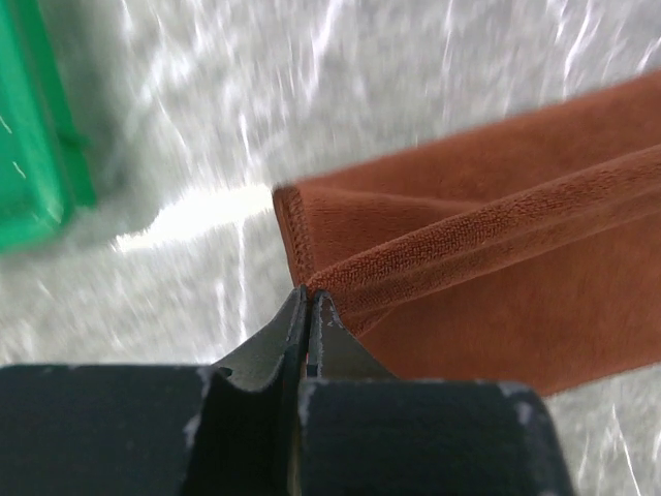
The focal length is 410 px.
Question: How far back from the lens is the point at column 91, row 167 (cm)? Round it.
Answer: 23cm

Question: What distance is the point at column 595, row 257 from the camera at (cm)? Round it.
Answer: 24cm

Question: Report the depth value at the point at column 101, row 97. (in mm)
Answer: 226mm

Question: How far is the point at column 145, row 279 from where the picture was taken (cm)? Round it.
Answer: 23cm

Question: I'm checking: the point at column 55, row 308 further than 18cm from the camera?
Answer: yes

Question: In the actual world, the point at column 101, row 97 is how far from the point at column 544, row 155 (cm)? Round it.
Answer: 26cm

